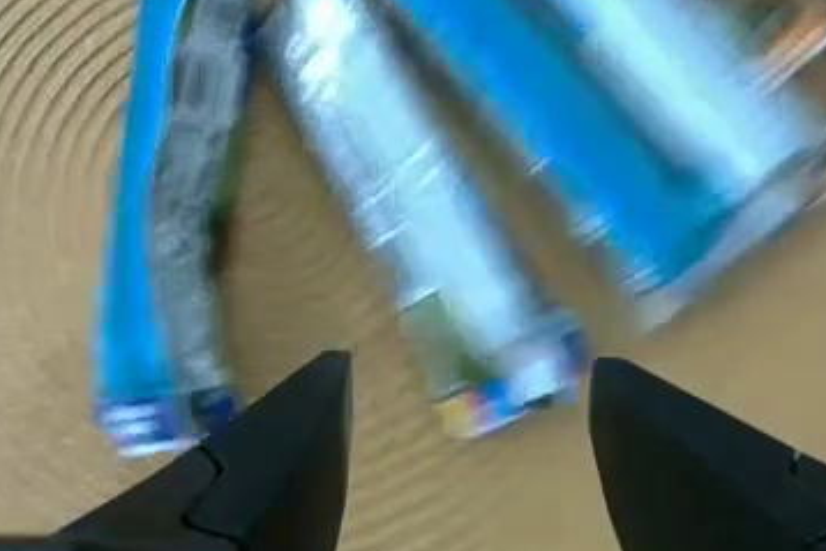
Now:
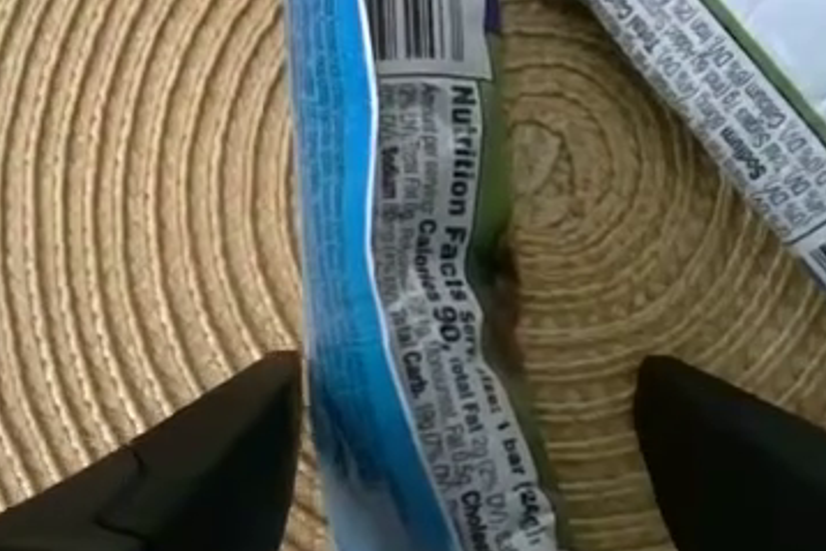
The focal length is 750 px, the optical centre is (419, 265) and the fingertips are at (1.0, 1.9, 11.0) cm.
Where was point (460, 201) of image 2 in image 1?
[201, 186]
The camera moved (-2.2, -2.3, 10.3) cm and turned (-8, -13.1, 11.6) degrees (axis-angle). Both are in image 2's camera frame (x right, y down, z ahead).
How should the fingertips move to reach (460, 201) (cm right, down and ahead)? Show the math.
In image 1: (201, 186)
Lens distortion: small
Corrected for the turn = (201, 186) rotated by (8, 13.1, -11.6) degrees = (353, 112)
Disparity in x = 353 - 460 = -107 px
Pixels from centre = 353 - 419 = -66 px
Depth = (focal length * move right - pixels from centre * move ahead) / disparity = (750 * (-2.2) - (-66) * 10.3) / (-107) = (-1650 - (-679.8)) / (-107) = -970.2 / (-107) = 9.1 cm
Right of the camera = (x - centre x) * depth / focal length = (460 - 419) * 9.1 / 750 = 0.5 cm
Down from the camera = (y - centre y) * depth / focal length = (201 - 265) * 9.1 / 750 = -0.8 cm
Offset = (right, down, depth) - fingertips = (0.5, -0.8, 9.1) - (1.0, 1.9, 11.0) = (-0.5, -2.7, -1.9) cm
Would the fingertips close on that exact spot? no
